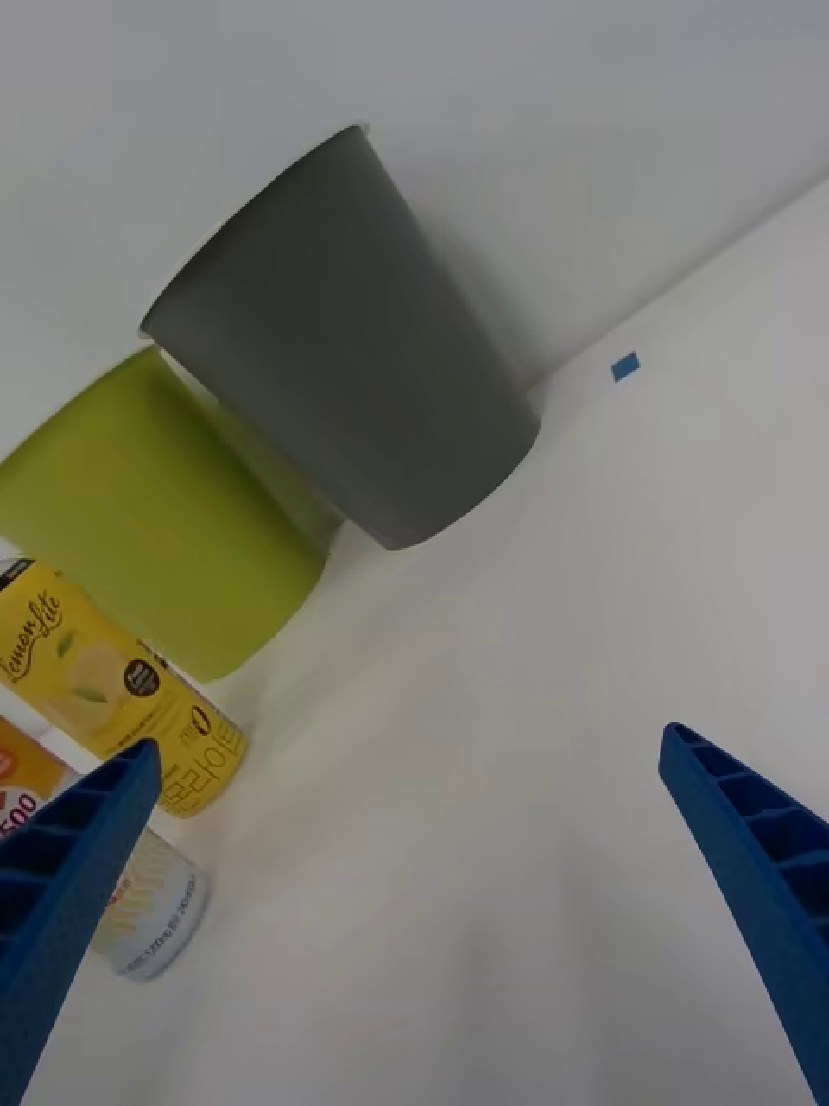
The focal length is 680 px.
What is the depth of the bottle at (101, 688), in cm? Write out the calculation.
Real size: about 6.0 cm
Edges: (67, 732), (139, 642)
Size in pixels = sqrt((139 - 67)^2 + (732 - 642)^2) = 115 px
Depth = focal length * real size / size in pixels = 680 * 6.0 / 115 = 35.5 cm
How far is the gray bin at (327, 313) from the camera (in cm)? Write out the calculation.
Real size: about 22.7 cm
Edges: (236, 214), (501, 479)
Size in pixels = sqrt((501 - 236)^2 + (479 - 214)^2) = 375 px
Depth = focal length * real size / size in pixels = 680 * 22.7 / 375 = 41.2 cm
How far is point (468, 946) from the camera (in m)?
0.197
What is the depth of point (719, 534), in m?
0.262
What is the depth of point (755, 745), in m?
0.183
